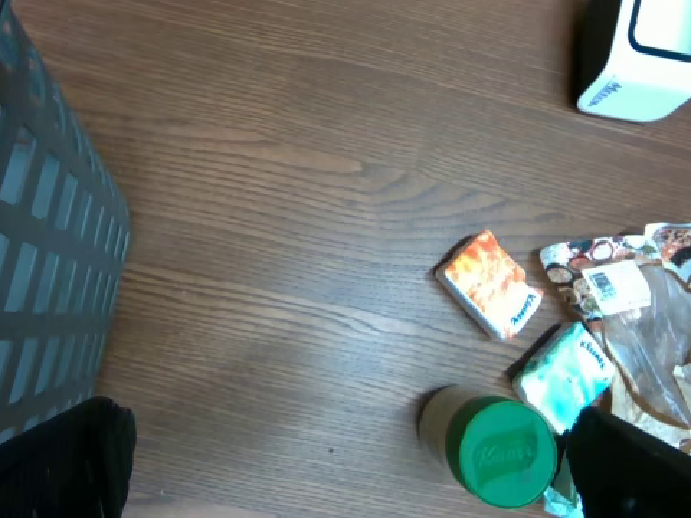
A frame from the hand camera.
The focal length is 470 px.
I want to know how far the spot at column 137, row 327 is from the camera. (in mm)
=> Approx. 353 mm
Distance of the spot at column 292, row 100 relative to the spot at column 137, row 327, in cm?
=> Approx. 22.3 cm
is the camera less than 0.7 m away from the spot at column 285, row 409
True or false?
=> True
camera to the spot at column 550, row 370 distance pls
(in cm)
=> Approx. 36.1 cm
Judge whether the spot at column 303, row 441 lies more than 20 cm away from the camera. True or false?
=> True
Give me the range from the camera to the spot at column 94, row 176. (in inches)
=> Approx. 9.5 in
